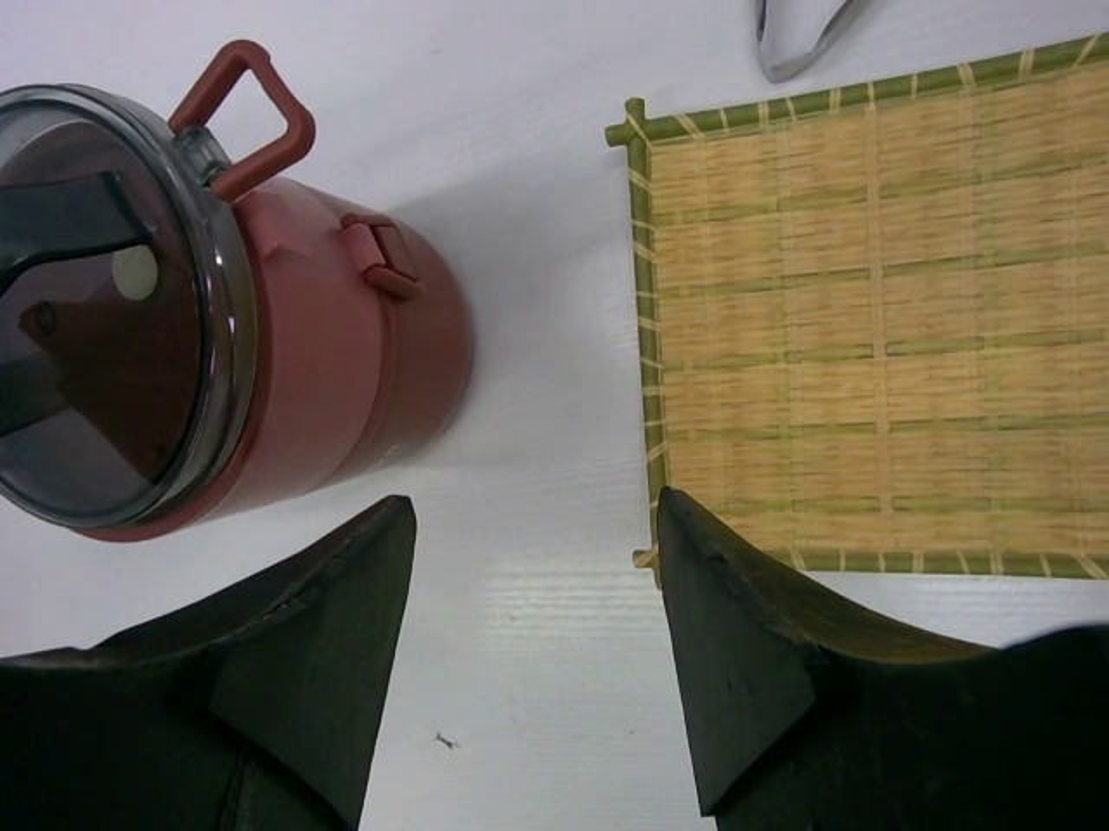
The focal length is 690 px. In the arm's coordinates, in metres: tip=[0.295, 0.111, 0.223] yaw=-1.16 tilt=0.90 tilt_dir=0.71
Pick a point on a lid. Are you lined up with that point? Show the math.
Lid: pixel (129, 345)
Where the gripper would land if lowered vertically: (686, 448)
Offset right in the image: about -0.147 m
Offset up in the image: about 0.042 m
Image right, in the arm's axes = (cos(yaw), sin(yaw)) = (cos(-1.16), sin(-1.16)) = (0.399, -0.917)
Image up, in the arm's axes = (-sin(yaw), cos(yaw)) = (0.917, 0.399)
Move = offset right * image right + offset up * image up = -0.147 * (0.399, -0.917) + 0.042 * (0.917, 0.399) = (-0.020, 0.152) m
New position = tip + move = (0.295, 0.111) + (-0.020, 0.152) = (0.275, 0.263) m
Length of the move = sqrt((-0.020)^2 + 0.152^2) = 0.153 m
Lined up (within 0.02 m)? 0.153 >= 0.02, so no
